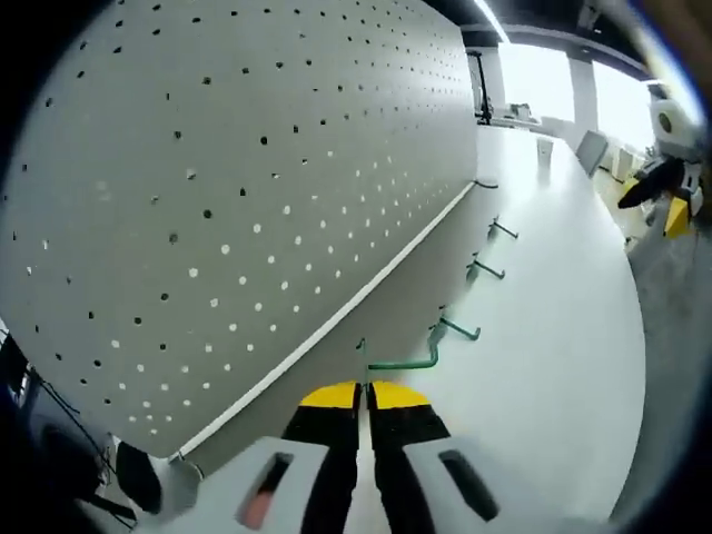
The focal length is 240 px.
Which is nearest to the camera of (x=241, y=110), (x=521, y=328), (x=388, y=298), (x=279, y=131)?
(x=241, y=110)

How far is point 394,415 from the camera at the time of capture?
0.230ft

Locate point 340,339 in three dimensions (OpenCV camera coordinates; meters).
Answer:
(-0.018, 0.065, 0.218)

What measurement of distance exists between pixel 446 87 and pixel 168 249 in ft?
1.311

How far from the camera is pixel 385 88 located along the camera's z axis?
0.179 m

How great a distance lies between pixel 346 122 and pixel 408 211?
142 mm

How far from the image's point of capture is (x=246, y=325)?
0.158 m

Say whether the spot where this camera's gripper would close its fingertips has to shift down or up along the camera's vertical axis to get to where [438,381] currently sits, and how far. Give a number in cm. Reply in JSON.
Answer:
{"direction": "down", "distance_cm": 3.7}

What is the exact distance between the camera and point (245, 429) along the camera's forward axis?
154mm

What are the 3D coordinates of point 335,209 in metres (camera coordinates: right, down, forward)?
(-0.020, -0.051, 0.190)

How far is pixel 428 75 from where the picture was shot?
221 millimetres

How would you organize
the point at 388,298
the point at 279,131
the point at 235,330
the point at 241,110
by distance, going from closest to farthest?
the point at 241,110
the point at 279,131
the point at 235,330
the point at 388,298

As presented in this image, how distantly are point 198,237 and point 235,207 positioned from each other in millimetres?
29

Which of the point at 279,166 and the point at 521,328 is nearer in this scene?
the point at 279,166

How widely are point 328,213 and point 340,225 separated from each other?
18 millimetres

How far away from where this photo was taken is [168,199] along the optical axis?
0.303ft

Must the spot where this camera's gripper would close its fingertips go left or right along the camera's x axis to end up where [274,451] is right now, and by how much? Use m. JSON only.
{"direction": "left", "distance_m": 0.022}

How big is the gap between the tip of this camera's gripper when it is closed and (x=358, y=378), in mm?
71

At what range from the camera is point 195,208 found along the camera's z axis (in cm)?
10.7

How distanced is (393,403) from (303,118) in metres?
0.175

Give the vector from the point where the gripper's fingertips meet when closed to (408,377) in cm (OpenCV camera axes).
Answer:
(4.2, 3.6, 5.2)

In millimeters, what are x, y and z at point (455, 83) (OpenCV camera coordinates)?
(163, -321, 281)

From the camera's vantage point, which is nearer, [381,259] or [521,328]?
[521,328]

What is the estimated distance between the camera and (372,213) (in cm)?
22.7

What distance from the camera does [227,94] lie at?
91mm

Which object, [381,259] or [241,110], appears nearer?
[241,110]

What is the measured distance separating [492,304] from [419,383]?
112 millimetres
